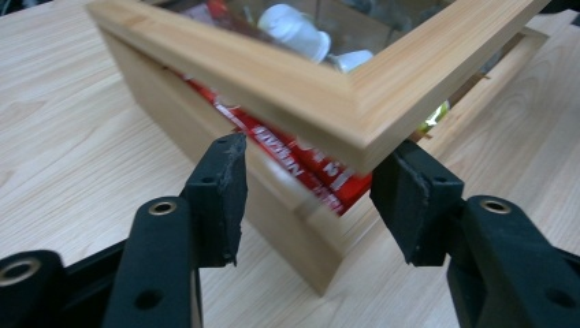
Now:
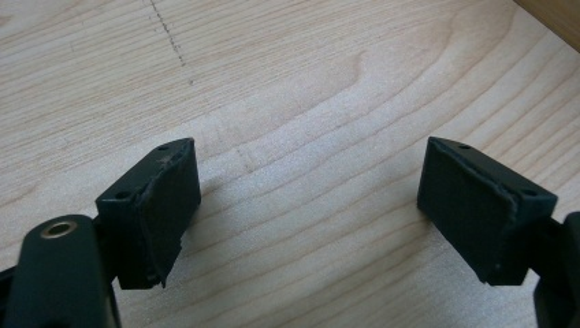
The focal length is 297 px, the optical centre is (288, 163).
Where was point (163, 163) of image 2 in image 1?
on the gripper
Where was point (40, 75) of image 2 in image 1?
out of view
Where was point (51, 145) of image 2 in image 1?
out of view
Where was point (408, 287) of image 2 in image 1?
out of view
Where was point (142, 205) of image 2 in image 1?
on the gripper
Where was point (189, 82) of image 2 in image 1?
out of view
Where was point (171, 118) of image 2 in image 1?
out of view
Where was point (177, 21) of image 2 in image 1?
out of view
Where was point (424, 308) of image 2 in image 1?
out of view
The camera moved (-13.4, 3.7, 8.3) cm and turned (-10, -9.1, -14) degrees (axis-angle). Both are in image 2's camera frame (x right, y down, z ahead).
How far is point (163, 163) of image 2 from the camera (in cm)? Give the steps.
Match in image 1: it moves with the camera, so can't triangulate
Depth ≈ 7.2 cm
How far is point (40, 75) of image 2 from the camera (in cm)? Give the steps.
Match in image 1: out of view, so can't triangulate
Depth ≈ 12.1 cm
